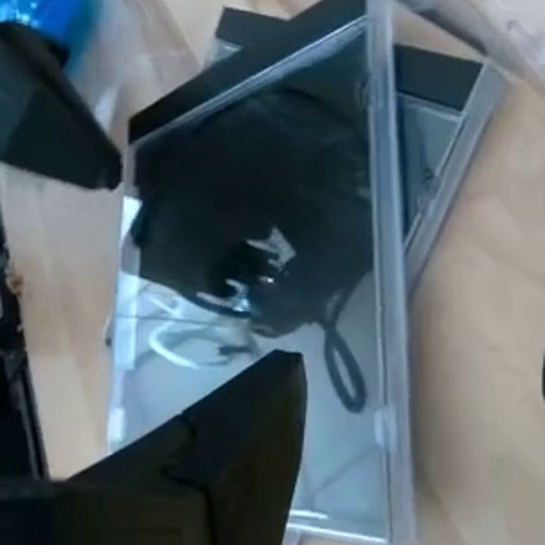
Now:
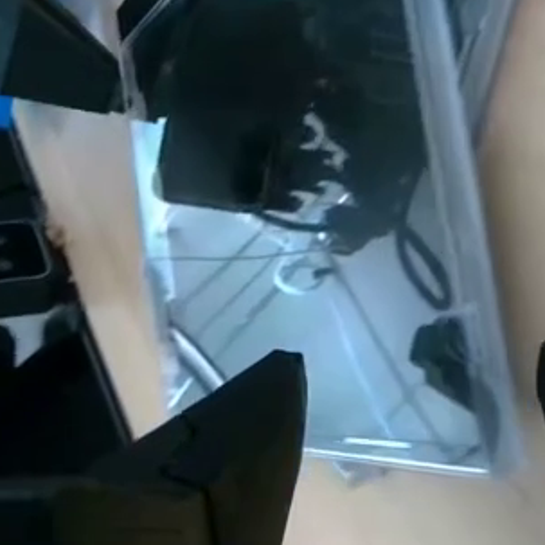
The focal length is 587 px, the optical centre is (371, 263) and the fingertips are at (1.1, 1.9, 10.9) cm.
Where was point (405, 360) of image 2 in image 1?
[331, 451]
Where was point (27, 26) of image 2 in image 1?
[37, 108]
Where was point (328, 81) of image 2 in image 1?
[300, 207]
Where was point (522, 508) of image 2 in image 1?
out of view
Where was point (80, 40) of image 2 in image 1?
[84, 128]
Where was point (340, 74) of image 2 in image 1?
[310, 203]
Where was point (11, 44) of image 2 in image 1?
[18, 121]
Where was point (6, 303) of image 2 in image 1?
out of view
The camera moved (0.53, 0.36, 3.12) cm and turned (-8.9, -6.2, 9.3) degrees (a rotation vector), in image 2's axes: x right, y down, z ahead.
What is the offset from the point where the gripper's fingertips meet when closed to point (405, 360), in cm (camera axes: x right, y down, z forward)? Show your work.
Same point in image 1: (331, 451)
Lens distortion: small
Corrected for the turn = (331, 451) rotated by (8.9, 6.2, -9.3) degrees = (417, 354)
Shift in x = 417 - 405 = 12 px
Pixels from centre = 417 - 371 = 46 px
Depth = (focal length * move right - pixels from centre * move ahead) / shift = (587 * 0.53 - 46 * 3.12) / 12 = (311.11 - 143.52) / 12 = 167.59 / 12 = 14.0 cm
Right of the camera = (x - centre x) * depth / focal length = (405 - 371) * 14.0 / 587 = 0.8 cm
Down from the camera = (y - centre y) * depth / focal length = (360 - 263) * 14.0 / 587 = 2.3 cm
From the fingertips = (right, down, depth) - fingertips = (0.8, 2.3, 14.0) - (1.1, 1.9, 10.9) = (-0.3, 0.4, 3.1) cm
If I closed now, would that point be between the fingertips? no
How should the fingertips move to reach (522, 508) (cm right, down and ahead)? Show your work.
Same point in image 1: out of view, so can't triangulate
Estimated depth ~ 11.8 cm
Right of the camera = (x - centre x) * depth / focal length = (522 - 371) * 11.8 / 587 = 3.0 cm
Down from the camera = (y - centre y) * depth / focal length = (508 - 263) * 11.8 / 587 = 4.9 cm
From the fingertips = (right, down, depth) - fingertips = (3.0, 4.9, 11.8) - (1.1, 1.9, 10.9) = (1.9, 3.0, 0.9) cm
If I closed now, would that point be between the fingertips? no
